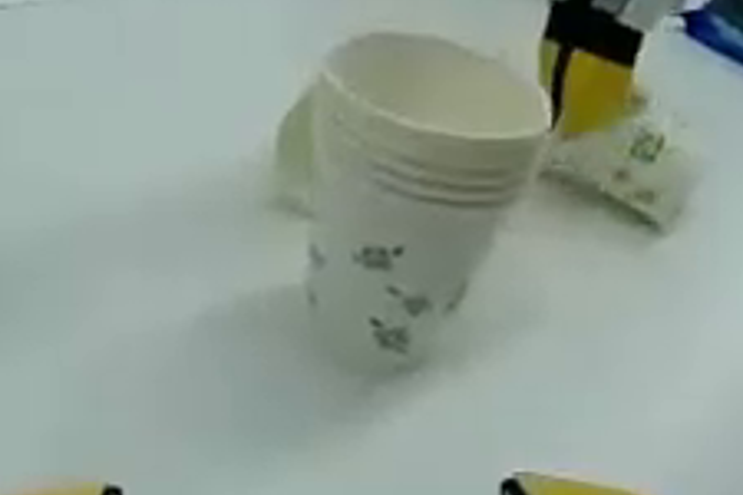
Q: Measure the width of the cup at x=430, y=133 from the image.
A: 6.0 centimetres
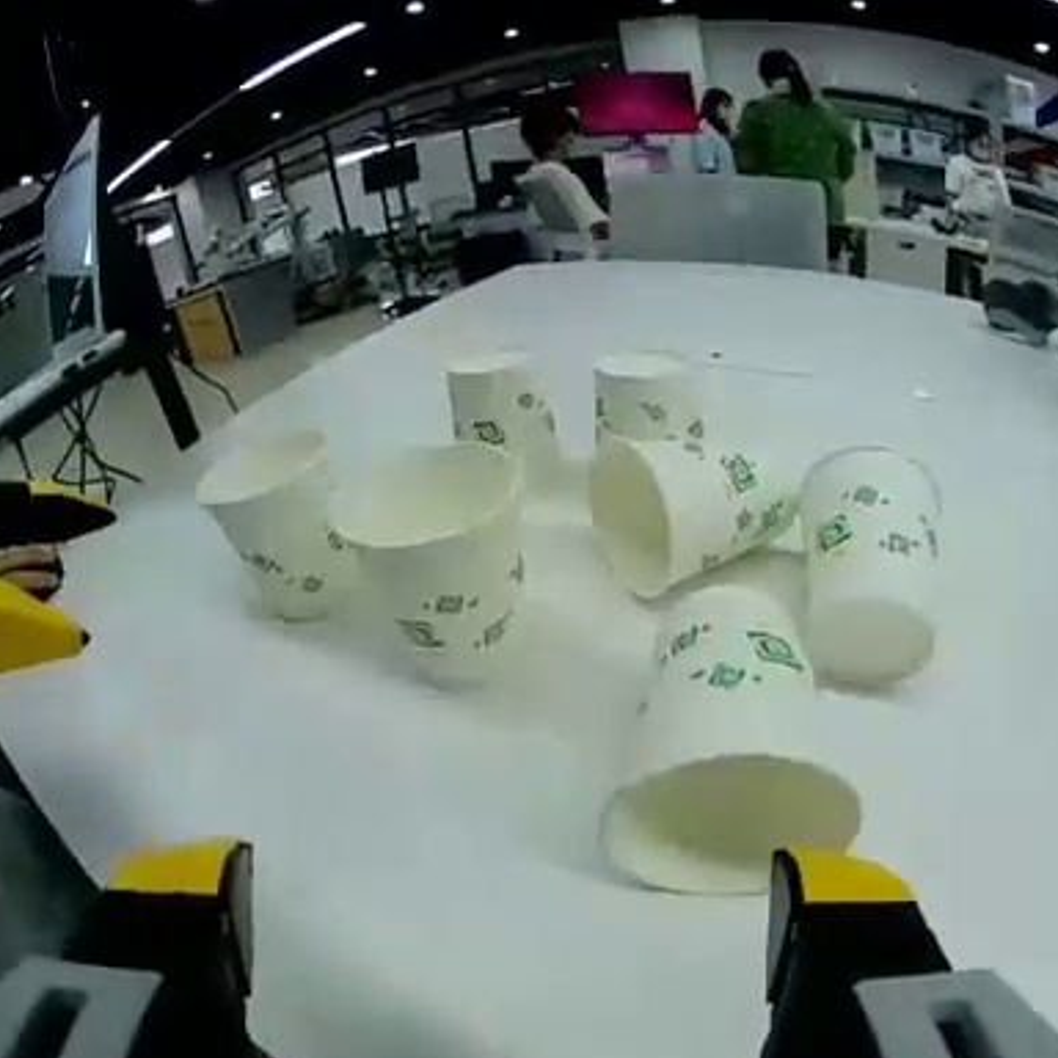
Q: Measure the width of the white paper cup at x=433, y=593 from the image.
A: 5.9 centimetres
